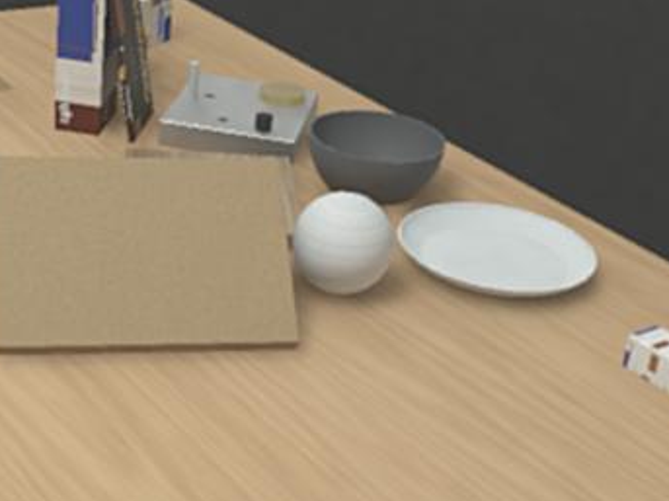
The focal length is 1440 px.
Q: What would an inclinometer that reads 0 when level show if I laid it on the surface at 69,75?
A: 90 deg
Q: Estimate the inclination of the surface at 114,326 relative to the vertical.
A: 54 deg
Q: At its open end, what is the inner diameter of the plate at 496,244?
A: 5 inches
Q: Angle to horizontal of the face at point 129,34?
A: 80 deg
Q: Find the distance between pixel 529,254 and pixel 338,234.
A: 7 inches
